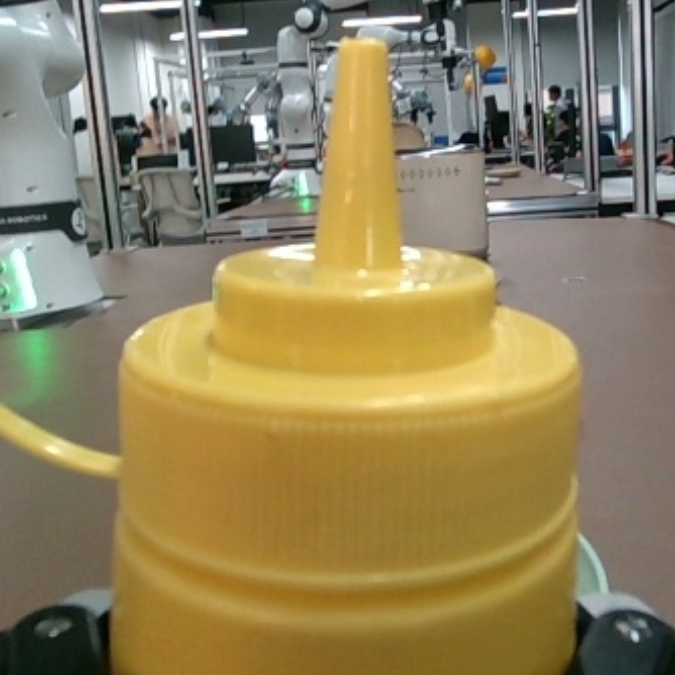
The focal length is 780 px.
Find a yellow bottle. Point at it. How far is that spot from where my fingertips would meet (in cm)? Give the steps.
Where the fingertips would meet: pixel (373, 547), depth ≈ 16.4 cm
Yellow bottle: pixel (346, 530), depth ≈ 8.0 cm
Ahead = object depth − fingertip depth = 8.0 − 16.4 = -8.4 cm
Right of the fingertips ≈ 0.3 cm
Down from the fingertips ≈ -3.2 cm
Total distance = √(ahead² + right² + down²) = √((-8.4)² + 0.3² + (-3.2)²) = 9.0 cm
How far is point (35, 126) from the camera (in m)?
0.989
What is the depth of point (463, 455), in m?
0.083
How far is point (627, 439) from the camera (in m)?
0.501
